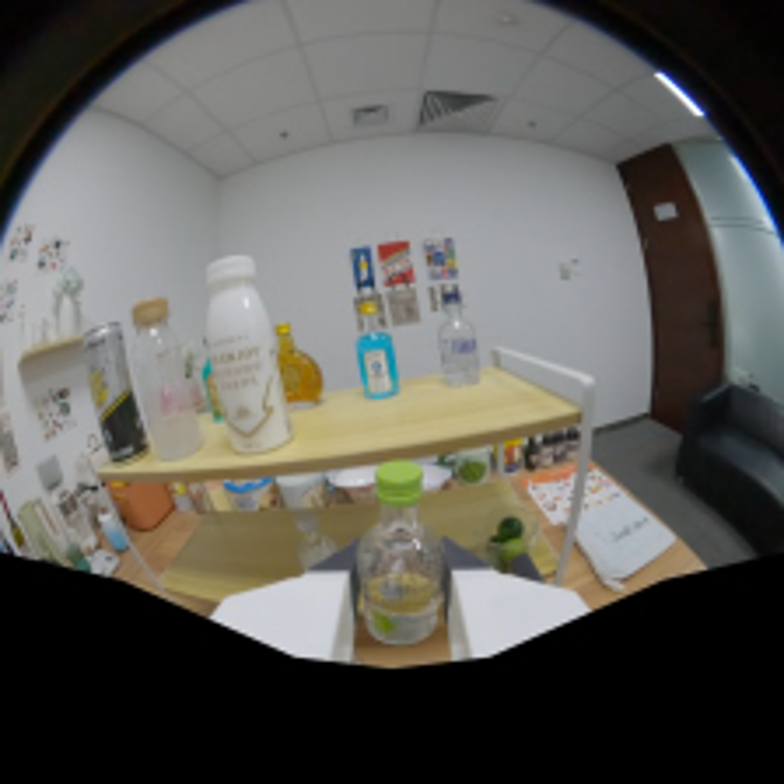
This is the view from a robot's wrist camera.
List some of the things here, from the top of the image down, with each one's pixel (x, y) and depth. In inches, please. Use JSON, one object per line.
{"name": "white bottle", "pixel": [239, 334], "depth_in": 7.4}
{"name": "clear glass liquor bottle", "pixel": [456, 341], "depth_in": 11.6}
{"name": "blue bottle", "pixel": [376, 351], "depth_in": 11.7}
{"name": "amber glass bottle", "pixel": [299, 376], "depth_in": 12.2}
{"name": "clear bottle with cork", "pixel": [173, 428], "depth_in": 8.2}
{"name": "green lime", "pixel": [509, 530], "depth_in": 10.0}
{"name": "green lime", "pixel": [512, 547], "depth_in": 9.1}

